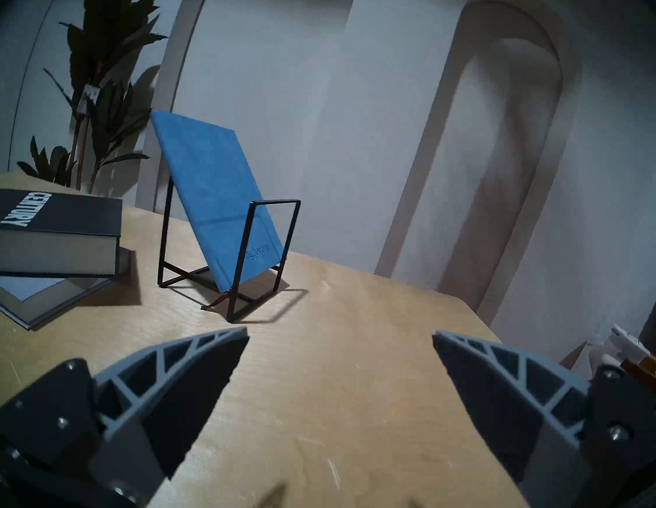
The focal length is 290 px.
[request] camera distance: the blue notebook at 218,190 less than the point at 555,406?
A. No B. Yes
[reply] A
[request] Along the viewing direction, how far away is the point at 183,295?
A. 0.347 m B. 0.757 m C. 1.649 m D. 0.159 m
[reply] A
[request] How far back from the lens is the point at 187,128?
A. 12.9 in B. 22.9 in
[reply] A
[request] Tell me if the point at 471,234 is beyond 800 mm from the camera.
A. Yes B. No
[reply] A
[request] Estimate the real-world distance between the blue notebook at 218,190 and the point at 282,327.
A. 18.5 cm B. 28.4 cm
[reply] A
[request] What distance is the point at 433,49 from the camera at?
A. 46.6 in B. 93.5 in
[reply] A
